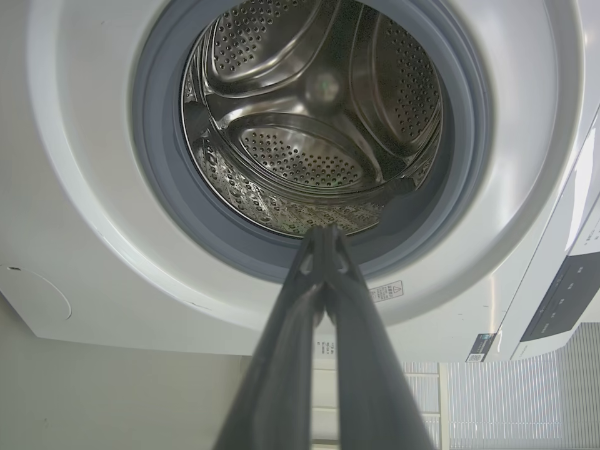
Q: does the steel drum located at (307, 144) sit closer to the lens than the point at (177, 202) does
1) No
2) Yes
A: 1
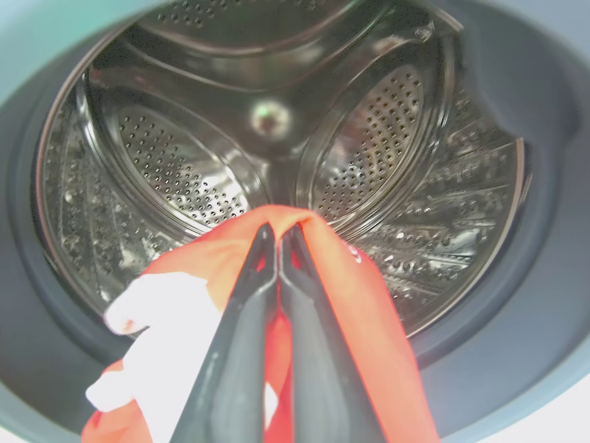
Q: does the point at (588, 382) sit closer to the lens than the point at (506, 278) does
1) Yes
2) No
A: 1
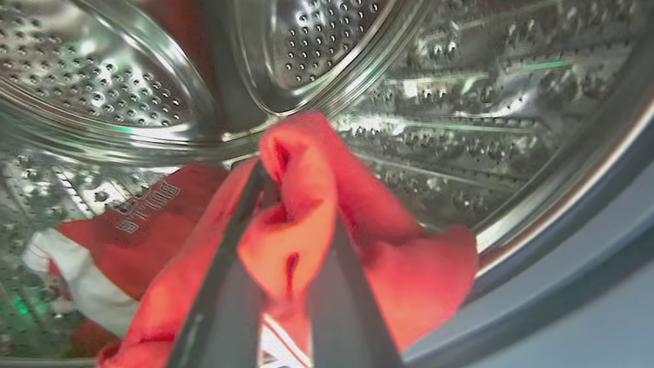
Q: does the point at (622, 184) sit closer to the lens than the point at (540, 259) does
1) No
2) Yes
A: 2
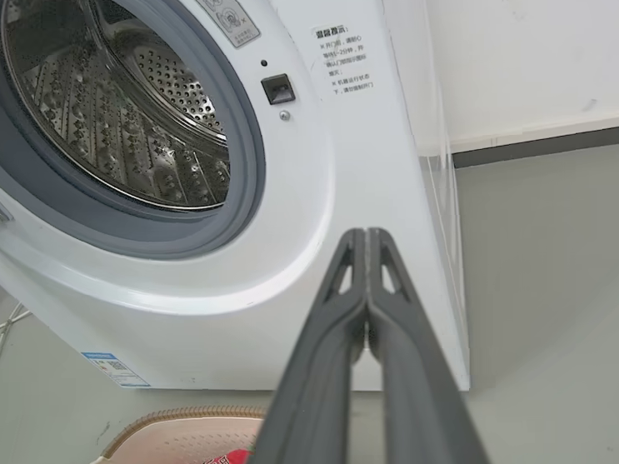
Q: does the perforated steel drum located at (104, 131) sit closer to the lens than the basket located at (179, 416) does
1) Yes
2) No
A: 2
